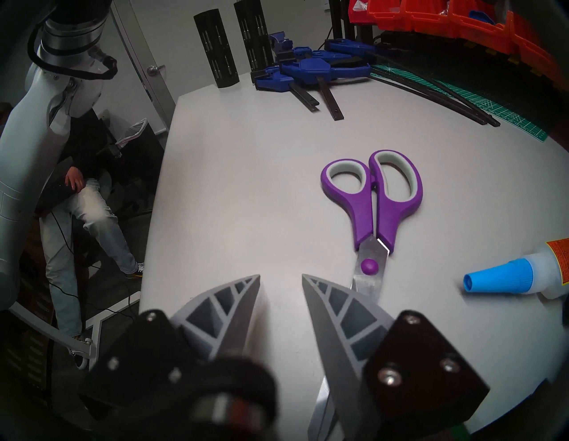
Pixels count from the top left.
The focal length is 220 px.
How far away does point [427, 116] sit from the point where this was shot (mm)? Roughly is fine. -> 239 millimetres
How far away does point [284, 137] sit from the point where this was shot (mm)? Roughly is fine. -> 270 millimetres
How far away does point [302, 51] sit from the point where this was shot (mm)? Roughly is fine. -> 435 millimetres
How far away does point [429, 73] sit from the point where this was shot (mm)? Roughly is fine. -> 358 millimetres
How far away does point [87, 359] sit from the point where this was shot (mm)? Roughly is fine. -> 935 millimetres
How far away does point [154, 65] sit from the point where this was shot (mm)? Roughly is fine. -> 1621 millimetres
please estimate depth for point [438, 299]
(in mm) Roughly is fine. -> 104 millimetres
